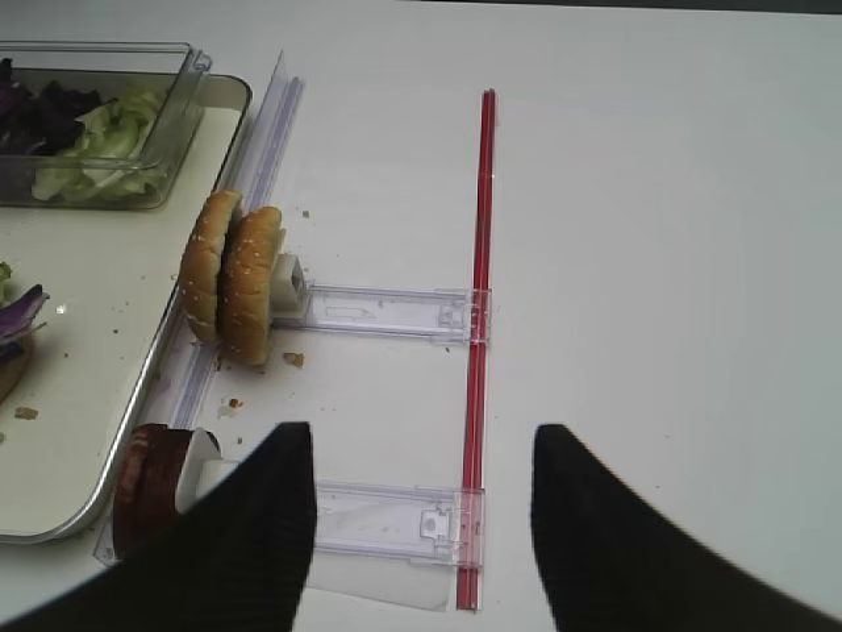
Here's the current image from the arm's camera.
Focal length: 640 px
- Approach-axis distance from fingertips to the long cream-white metal-rimmed tray near (92, 381), please.
- That'd be 23.7 cm.
- lateral offset of the long cream-white metal-rimmed tray near (92, 381) from the gripper fingers?
- 19.3 cm left, more or less.
- Relative to my gripper, is the golden-brown sesame-seeded bun halves near (234, 285) on the left or the right?
- Left for the golden-brown sesame-seeded bun halves near (234, 285).
- Would the hand remain short of the golden-brown sesame-seeded bun halves near (234, 285) following a 10 cm forward move along its axis?
- Yes.
